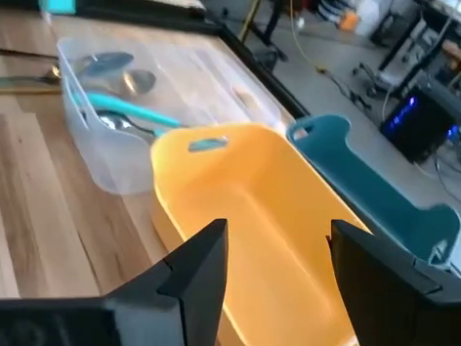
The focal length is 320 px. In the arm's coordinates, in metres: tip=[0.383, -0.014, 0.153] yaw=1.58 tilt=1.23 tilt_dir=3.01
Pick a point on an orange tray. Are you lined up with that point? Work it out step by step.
Orange tray: at (257, 211)
Going straight down, the gripper lands: below the image
Gap right in the image ≈ 0.054 m
Gap up in the image ≈ 0.159 m
Image right, in the arm's axes = (cos(yaw), sin(yaw)) = (cos(1.58), sin(1.58)) = (-0.009, 1.000)
Image up, in the arm's axes = (-sin(yaw), cos(yaw)) = (-1.000, -0.009)
Move = gap right × image right + gap up × image up = 0.054 × (-0.009, 1.000) + 0.159 × (-1.000, -0.009) = (-0.159, 0.053) m
Target = tip + move = (0.383, -0.014) + (-0.159, 0.053) = (0.224, 0.039) m
Distance to move = √((-0.159)² + 0.053²) = 0.168 m
Lined up (within 0.02 m)? 0.168 ≥ 0.02, so no
